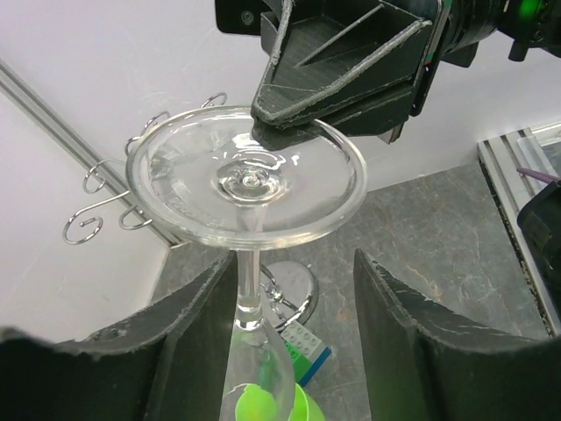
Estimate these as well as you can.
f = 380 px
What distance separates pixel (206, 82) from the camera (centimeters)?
66.4 cm
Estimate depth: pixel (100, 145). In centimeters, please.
79.4 cm
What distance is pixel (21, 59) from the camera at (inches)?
26.7 in
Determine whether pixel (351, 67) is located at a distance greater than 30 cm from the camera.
No
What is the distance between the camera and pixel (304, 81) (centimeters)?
14.0 cm
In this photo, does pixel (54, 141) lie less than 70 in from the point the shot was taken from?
Yes
